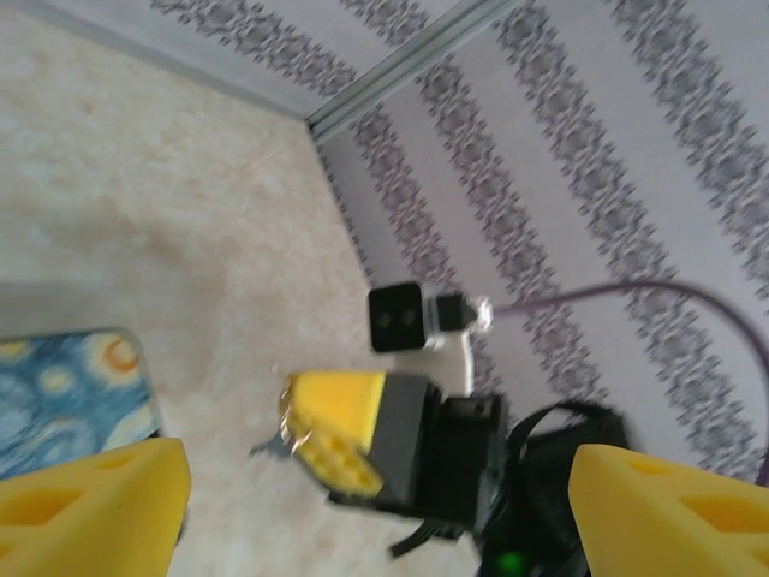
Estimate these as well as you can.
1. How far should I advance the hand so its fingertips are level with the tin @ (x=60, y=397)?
12.0 cm
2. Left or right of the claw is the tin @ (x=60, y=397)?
Left
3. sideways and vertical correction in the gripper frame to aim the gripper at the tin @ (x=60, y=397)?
16.3 cm left, 8.1 cm down
